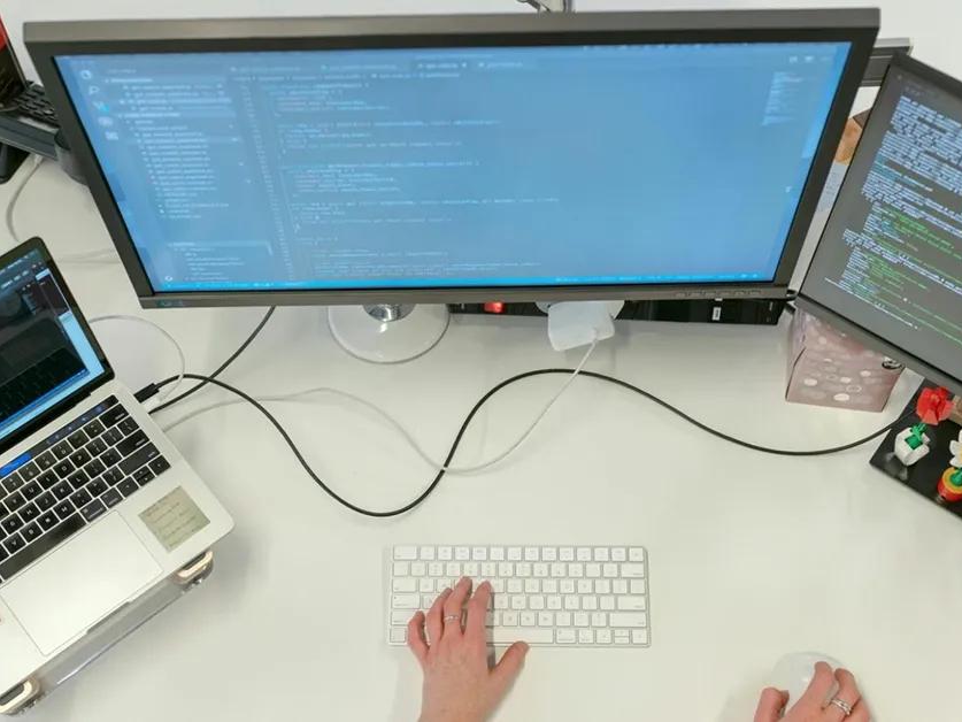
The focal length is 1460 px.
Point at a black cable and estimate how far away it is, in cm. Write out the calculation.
Location: (478, 407)
Edge pixels: (141, 391), (903, 413)
Apparent span = √((903 − 141)² + (413 − 391)²) = 762 px
Real span ≈ 82.0 cm
Depth = focal length × real span ÷ apparent span = 1460 × 82.0 ÷ 762 = 157.1 cm
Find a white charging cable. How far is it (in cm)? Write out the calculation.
Location: (400, 425)
Edge pixels: (164, 425), (540, 417)
Apparent span = √((540 − 164)² + (425 − 417)²) = 376 px
Real span ≈ 40.9 cm
Depth = focal length × real span ÷ apparent span = 1460 × 40.9 ÷ 376 = 158.8 cm
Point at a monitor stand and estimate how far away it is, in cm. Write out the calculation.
Location: (389, 330)
Edge pixels: (332, 331), (445, 329)
Apparent span = √((445 − 332)² + (331 − 329)²) = 113 px
Real span ≈ 12.8 cm
Depth = focal length × real span ÷ apparent span = 1460 × 12.8 ÷ 113 = 165.4 cm
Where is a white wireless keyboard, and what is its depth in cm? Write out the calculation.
Location: (530, 592)
Edge pixels: (386, 578), (645, 600)
Apparent span = √((645 − 386)² + (600 − 578)²) = 260 px
Real span ≈ 26.5 cm
Depth = focal length × real span ÷ apparent span = 1460 × 26.5 ÷ 260 = 148.8 cm
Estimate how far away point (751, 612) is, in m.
1.474
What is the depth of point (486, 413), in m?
1.598
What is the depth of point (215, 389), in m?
1.613
